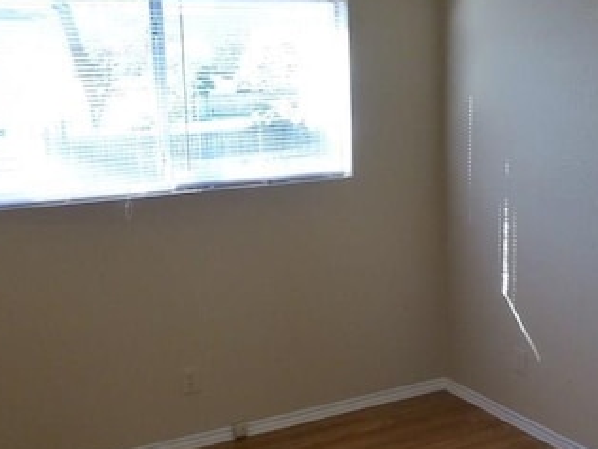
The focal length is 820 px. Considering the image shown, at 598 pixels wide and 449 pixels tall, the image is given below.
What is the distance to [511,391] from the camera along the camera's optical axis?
404cm

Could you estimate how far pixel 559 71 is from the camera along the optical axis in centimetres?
349

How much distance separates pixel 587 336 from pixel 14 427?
2531 mm

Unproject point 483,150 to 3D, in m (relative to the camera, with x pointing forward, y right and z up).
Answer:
(4.04, 0.93, 0.37)

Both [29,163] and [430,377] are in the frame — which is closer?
[29,163]

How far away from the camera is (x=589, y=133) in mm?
3366

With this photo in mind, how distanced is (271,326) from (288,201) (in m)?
0.63

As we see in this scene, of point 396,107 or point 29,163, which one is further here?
point 396,107

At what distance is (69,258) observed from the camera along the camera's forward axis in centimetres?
363

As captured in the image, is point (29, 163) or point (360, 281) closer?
point (29, 163)

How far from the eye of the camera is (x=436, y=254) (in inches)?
174

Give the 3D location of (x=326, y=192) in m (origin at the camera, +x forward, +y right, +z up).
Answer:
(4.09, 0.14, 0.16)

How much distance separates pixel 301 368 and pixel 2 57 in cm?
201

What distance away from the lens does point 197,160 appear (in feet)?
12.5

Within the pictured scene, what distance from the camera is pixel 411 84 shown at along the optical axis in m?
4.21

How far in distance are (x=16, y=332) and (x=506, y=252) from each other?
7.47ft

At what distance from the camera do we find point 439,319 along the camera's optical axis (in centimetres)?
450

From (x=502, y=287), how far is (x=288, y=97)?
142cm

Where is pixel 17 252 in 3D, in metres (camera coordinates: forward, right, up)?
(3.54, -1.17, -0.12)

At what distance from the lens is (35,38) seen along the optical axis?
3.43m

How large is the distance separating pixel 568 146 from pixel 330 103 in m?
1.20
